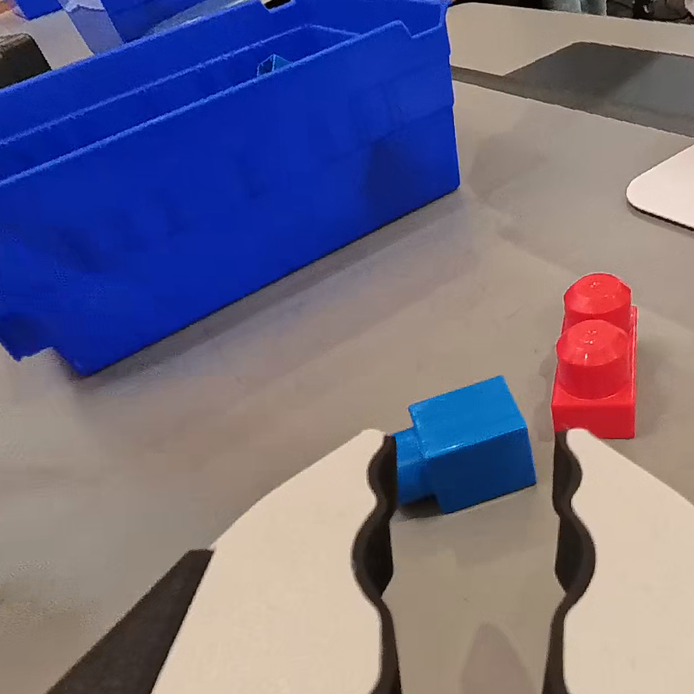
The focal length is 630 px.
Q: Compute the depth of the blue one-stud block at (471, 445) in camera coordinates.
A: 21 cm
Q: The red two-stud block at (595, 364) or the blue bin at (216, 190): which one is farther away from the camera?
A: The blue bin
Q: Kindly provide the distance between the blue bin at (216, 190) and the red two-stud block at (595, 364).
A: 24 cm
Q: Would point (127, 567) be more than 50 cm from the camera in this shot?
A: No
